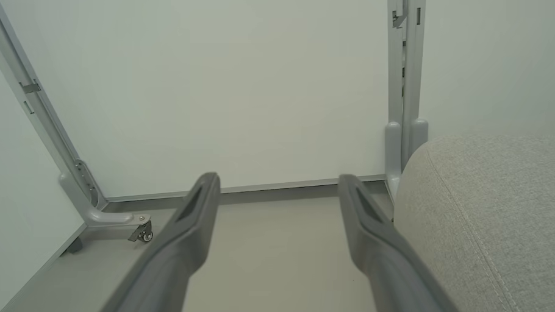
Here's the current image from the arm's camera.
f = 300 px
Of the seat at column 537, row 232 and the spot at pixel column 552, row 106, the camera is closer to the seat at column 537, row 232.
Of the spot at pixel column 413, row 18 and the spot at pixel column 324, row 222, the lower depth value goes to the spot at pixel column 413, row 18.
In this image, the depth of the spot at pixel column 188, row 56 is roughly 76.0 centimeters.
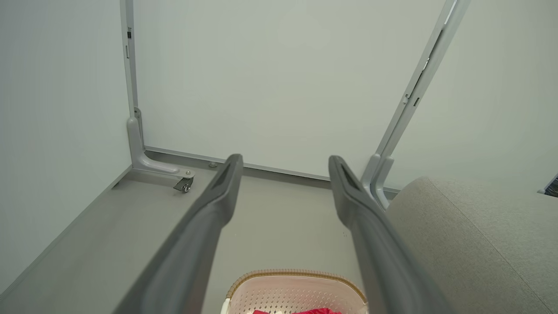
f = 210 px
Of the spot at pixel column 106, row 275 and the spot at pixel column 351, row 34, the camera is closer to the spot at pixel column 106, row 275.
Of the spot at pixel column 243, row 85 and the spot at pixel column 101, row 108, the lower depth value goes to the spot at pixel column 101, row 108.
In this image, the depth of the spot at pixel column 306, row 117 is roughly 82.1 centimeters.
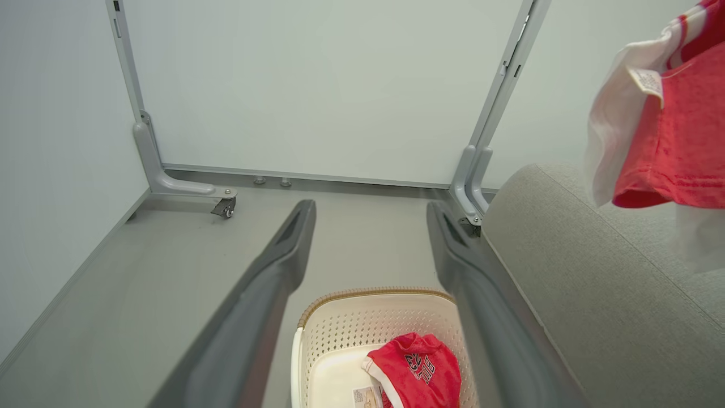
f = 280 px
Of the spot at pixel column 391, row 280 and the basket at column 340, row 340, the camera is closer to the basket at column 340, row 340.
In this image, the depth of the spot at pixel column 244, row 224 is roughly 78.1 centimeters.
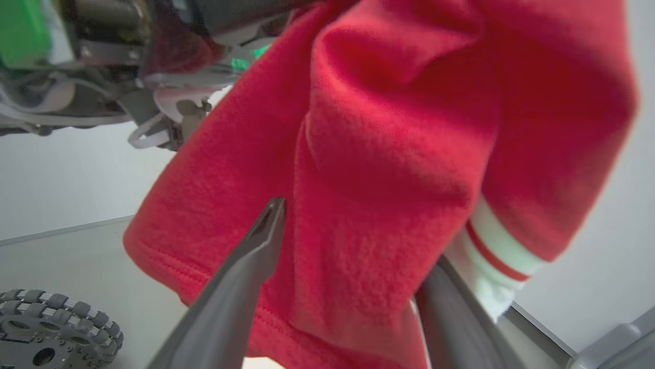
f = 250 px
Of the spot at pixel column 189, row 34 and the spot at pixel column 73, row 265, the camera is closer to the spot at pixel column 189, row 34.
In this image, the depth of the spot at pixel column 576, row 290 is roughly 59.1 centimeters.
